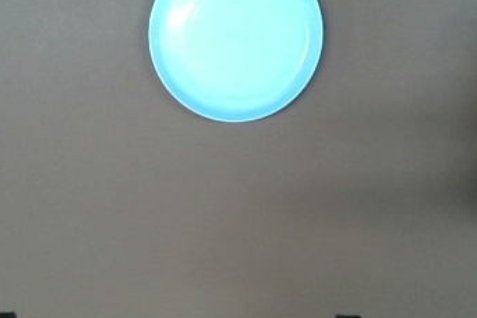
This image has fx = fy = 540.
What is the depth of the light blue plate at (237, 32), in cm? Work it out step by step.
Physical size ≈ 18.4 cm
Edges: (150, 33), (322, 33)
Size in pixels = 322 - 150 = 172 px
Depth = focal length * physical size / size in pixels = 540 * 18.4 / 172 = 57.8 cm
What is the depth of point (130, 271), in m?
0.644
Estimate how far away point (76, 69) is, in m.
0.607
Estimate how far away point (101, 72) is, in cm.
60.6
